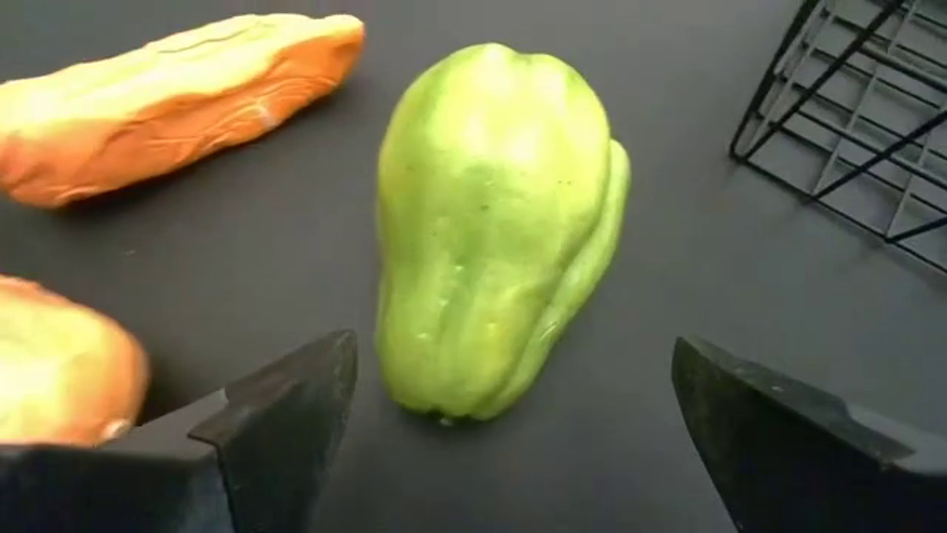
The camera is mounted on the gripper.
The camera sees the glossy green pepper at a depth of 11.1 cm.
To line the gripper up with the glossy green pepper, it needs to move 0.6 cm to the left.
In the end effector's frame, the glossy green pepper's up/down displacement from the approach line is 2.5 cm up.
